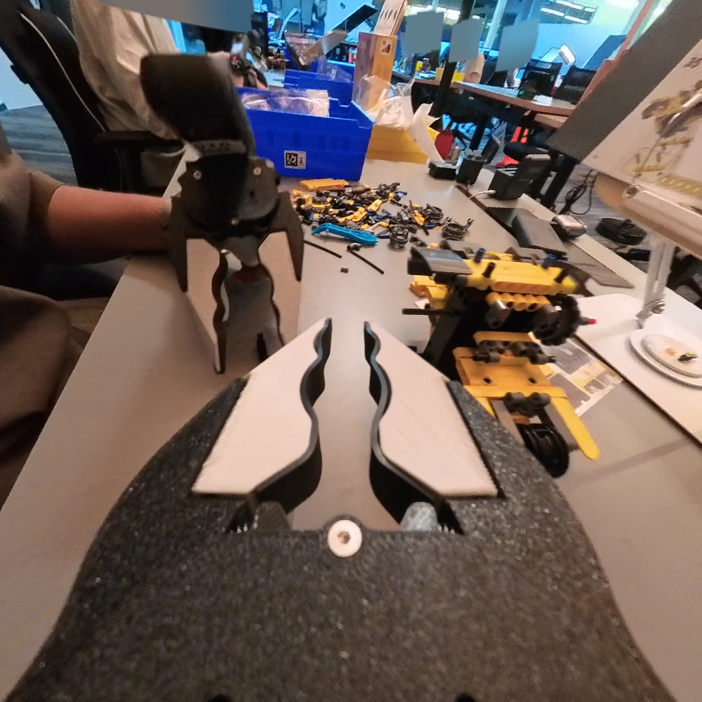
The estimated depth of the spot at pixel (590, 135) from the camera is 0.34m.
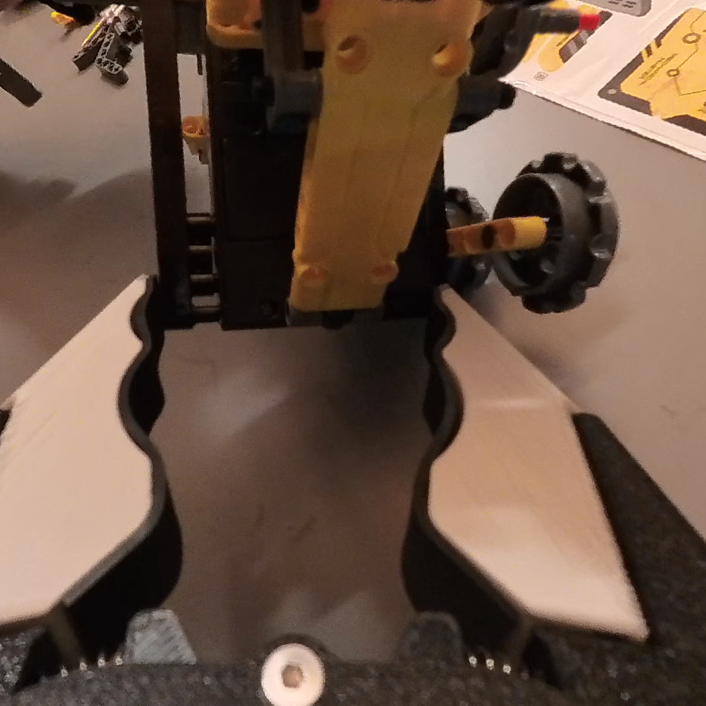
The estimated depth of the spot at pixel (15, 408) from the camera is 0.09m.
